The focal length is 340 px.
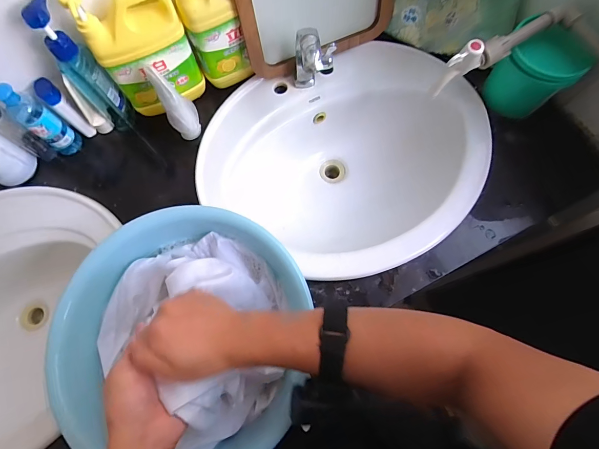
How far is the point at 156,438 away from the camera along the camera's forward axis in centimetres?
30.3

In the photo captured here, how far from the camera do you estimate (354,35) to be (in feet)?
2.179

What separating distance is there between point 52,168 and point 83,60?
0.831ft

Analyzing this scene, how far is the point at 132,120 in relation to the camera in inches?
25.87

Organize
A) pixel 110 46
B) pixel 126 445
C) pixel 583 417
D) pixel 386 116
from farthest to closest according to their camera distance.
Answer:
1. pixel 386 116
2. pixel 110 46
3. pixel 126 445
4. pixel 583 417

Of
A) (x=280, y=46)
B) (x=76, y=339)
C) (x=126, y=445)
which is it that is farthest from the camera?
(x=280, y=46)

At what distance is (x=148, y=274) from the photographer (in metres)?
0.500

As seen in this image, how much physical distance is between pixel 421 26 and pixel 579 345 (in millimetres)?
841

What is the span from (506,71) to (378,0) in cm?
26.6

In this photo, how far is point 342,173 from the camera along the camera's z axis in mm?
778

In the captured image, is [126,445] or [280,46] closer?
[126,445]

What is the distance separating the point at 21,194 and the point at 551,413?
0.797m

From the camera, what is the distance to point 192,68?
605 mm

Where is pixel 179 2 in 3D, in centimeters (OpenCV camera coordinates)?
(-18.6, -34.2, 49.7)

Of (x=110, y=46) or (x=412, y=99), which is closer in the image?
(x=110, y=46)

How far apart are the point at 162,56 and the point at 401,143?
475 millimetres

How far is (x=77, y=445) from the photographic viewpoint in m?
0.403

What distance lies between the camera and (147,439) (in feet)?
0.982

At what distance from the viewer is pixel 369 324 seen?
0.316 m

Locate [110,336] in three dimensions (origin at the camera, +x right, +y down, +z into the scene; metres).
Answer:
(-0.276, 0.163, 0.487)

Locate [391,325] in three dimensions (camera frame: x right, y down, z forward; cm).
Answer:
(8.2, 9.0, 30.7)

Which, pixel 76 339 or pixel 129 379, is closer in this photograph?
pixel 129 379

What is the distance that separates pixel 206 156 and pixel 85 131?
0.251 meters
